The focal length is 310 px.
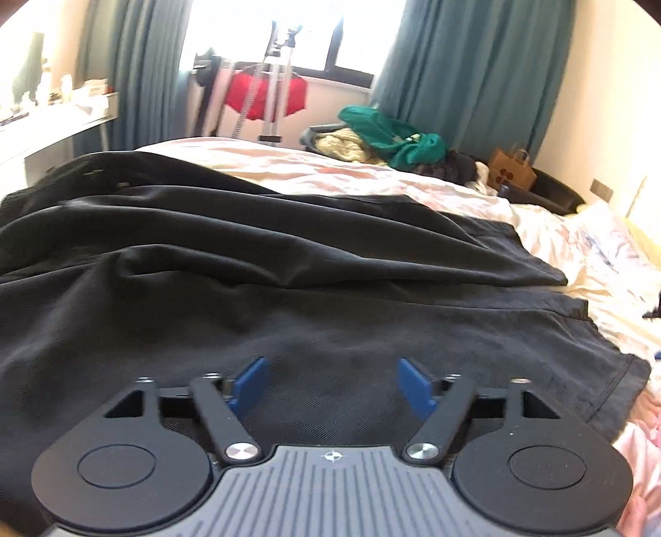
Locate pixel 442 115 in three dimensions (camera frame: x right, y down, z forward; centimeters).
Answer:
(66.0, -104.5, 158.4)

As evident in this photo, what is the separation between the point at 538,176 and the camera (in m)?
1.630

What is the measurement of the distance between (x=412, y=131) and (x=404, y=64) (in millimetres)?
415

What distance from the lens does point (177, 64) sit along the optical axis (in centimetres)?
124.6

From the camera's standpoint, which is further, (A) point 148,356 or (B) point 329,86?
(B) point 329,86

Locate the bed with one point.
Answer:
(558, 231)

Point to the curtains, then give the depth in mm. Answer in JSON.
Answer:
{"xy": [463, 70], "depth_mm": 1425}

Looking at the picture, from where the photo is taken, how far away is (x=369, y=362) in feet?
0.813

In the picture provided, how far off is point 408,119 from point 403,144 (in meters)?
0.324

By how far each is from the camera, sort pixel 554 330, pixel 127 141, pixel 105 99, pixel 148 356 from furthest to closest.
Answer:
1. pixel 127 141
2. pixel 105 99
3. pixel 554 330
4. pixel 148 356

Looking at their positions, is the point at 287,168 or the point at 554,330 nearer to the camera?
the point at 554,330

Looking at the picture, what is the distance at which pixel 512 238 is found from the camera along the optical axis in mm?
586

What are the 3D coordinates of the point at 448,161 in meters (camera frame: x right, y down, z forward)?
(0.602, -0.661, 1.440)

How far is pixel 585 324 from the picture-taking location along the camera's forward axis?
0.388m

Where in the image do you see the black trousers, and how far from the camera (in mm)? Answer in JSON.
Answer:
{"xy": [289, 298], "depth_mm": 283}

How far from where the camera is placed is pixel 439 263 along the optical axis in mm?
408

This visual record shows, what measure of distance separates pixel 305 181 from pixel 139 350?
17.61 inches

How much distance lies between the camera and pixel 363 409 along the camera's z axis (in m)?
0.213

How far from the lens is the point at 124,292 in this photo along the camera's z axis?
212 millimetres

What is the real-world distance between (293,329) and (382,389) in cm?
8.8
